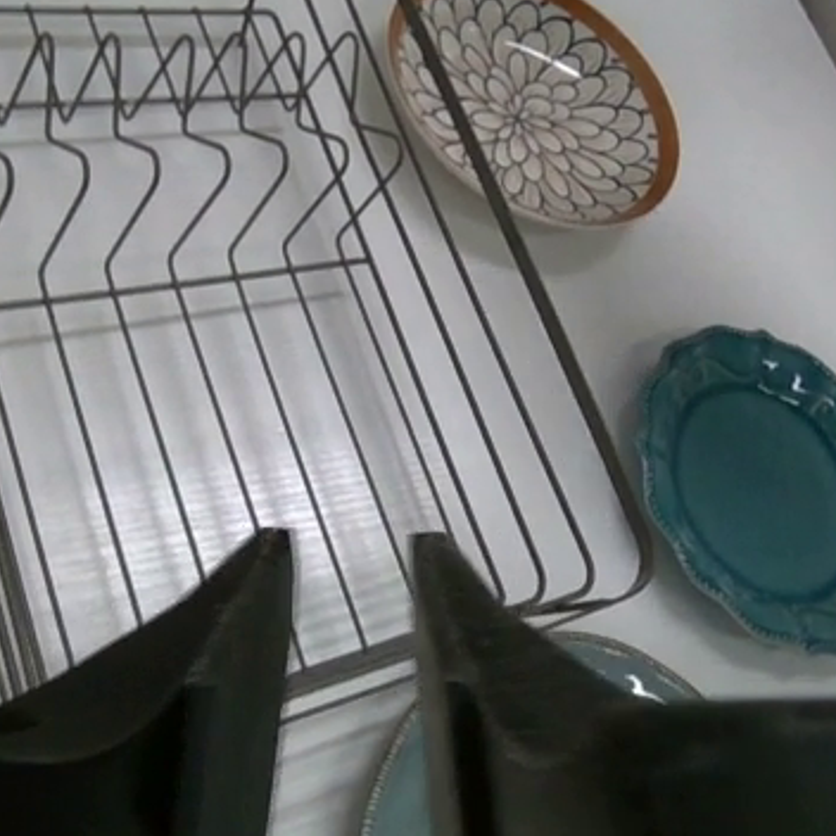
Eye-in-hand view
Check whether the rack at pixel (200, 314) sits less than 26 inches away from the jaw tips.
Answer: Yep
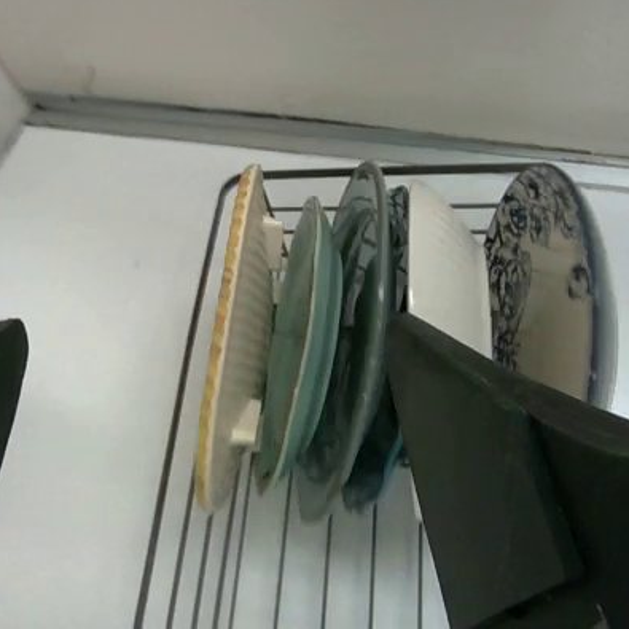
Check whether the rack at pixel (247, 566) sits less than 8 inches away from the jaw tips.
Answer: Nope
